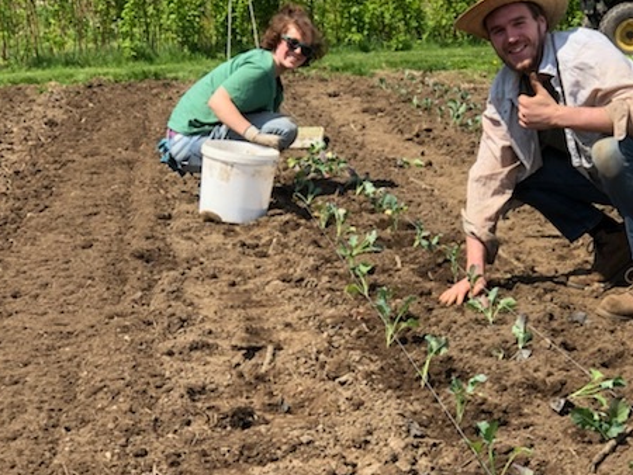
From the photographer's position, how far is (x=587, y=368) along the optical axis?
4552 mm

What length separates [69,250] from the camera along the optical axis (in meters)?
6.47

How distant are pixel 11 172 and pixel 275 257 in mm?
2771

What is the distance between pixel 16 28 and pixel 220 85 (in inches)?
324

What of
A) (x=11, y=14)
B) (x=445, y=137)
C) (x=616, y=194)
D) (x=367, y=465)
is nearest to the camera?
(x=367, y=465)

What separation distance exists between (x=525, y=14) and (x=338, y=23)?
36.3ft

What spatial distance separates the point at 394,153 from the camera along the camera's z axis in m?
8.91

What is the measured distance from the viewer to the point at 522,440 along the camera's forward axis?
157 inches

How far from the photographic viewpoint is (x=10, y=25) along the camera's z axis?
572 inches

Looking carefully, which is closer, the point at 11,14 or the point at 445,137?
the point at 445,137

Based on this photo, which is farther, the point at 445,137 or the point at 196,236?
the point at 445,137

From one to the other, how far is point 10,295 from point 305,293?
1.38 meters

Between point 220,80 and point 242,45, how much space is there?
8461mm

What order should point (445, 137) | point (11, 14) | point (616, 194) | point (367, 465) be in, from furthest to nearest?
point (11, 14)
point (445, 137)
point (616, 194)
point (367, 465)

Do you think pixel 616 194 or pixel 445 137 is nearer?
pixel 616 194

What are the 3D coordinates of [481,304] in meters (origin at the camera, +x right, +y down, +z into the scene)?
(0.69, 0.28, 5.06)

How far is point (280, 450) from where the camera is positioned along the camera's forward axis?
4.10 metres

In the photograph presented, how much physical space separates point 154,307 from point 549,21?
2.15 m

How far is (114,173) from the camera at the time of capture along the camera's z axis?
828cm

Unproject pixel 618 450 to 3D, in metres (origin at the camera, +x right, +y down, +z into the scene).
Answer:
(0.99, 0.70, 3.90)

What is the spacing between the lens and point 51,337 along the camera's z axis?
17.1 ft

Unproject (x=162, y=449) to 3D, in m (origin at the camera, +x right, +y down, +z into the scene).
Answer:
(-0.52, 0.72, 4.13)

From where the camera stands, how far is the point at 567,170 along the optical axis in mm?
5502
